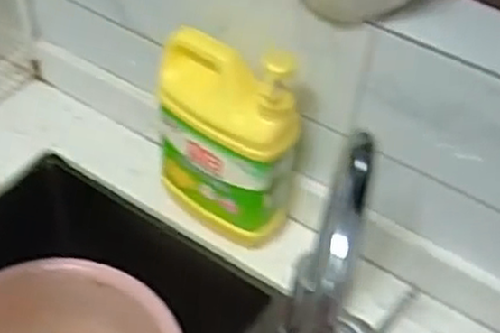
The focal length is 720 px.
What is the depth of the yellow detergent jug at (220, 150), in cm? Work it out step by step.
Edge pixels: (228, 45), (228, 238)
Real size ≈ 19.6 cm
Size in the image = 238 − 45 = 193 px
Distance from the camera = focal length × real size / size in the image = 720 × 19.6 / 193 = 73.1 cm
